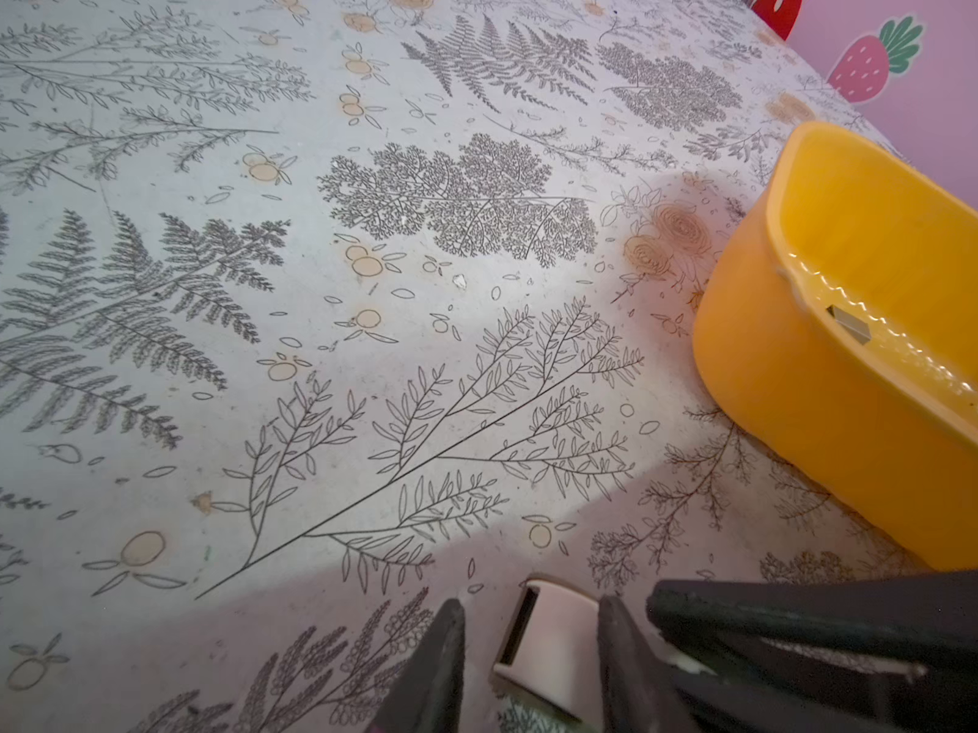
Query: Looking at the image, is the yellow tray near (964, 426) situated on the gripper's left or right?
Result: right
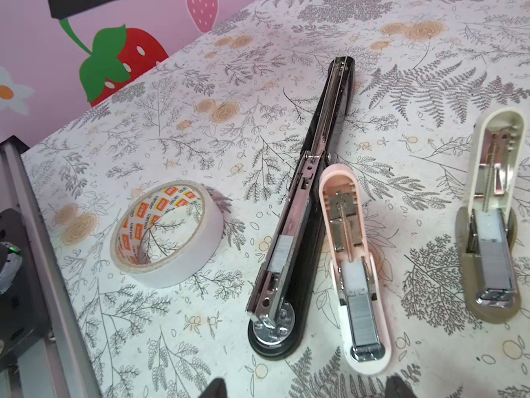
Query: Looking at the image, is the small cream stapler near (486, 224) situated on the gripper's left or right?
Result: right
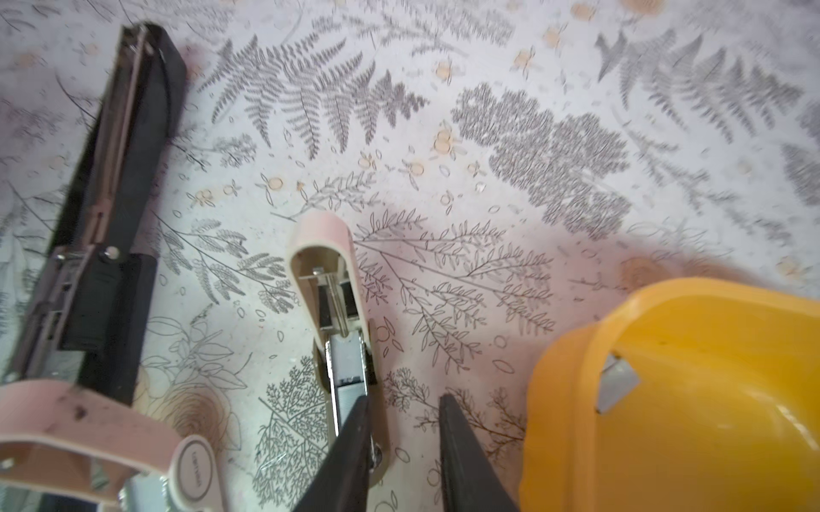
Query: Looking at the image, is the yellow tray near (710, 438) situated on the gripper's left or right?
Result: right
